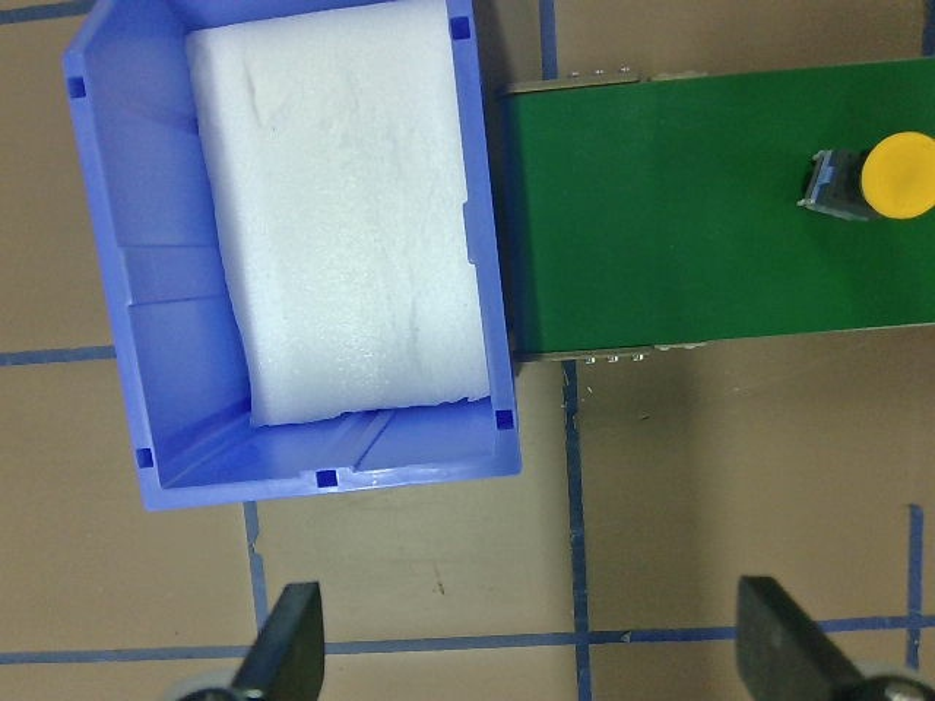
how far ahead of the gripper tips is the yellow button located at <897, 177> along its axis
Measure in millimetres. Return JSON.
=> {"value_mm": 177}
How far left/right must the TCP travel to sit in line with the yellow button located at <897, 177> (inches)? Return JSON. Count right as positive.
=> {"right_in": 7.6}
